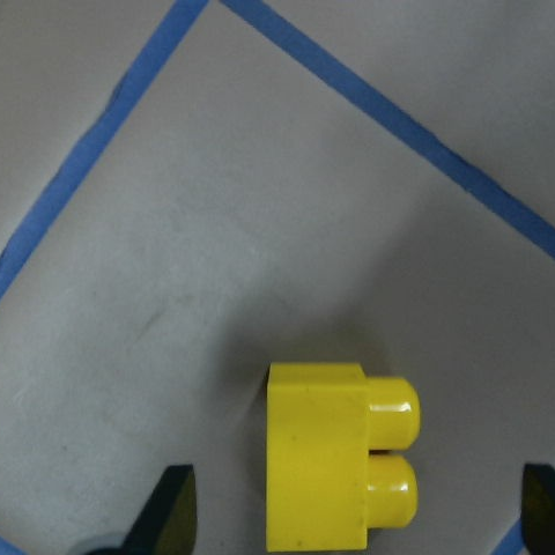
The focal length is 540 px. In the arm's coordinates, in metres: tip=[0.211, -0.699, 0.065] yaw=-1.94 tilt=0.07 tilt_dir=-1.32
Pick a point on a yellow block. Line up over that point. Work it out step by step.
Yellow block: pixel (332, 413)
Where the gripper would land: (352, 436)
Gap right in the picture: about -0.007 m
Gap up in the picture: about 0.008 m
Picture right, in the arm's axes = (cos(yaw), sin(yaw)) = (cos(-1.94), sin(-1.94)) = (-0.361, -0.933)
Picture up, in the arm's axes = (-sin(yaw), cos(yaw)) = (0.933, -0.361)
Move = gap right * picture right + gap up * picture up = -0.007 * (-0.361, -0.933) + 0.008 * (0.933, -0.361) = (0.010, 0.004) m
Target = tip + move = (0.211, -0.699) + (0.010, 0.004) = (0.221, -0.695) m
Length of the move = sqrt(0.010^2 + 0.004^2) = 0.011 m
Lined up already (within 0.02 m)? 0.011 < 0.02, so yes
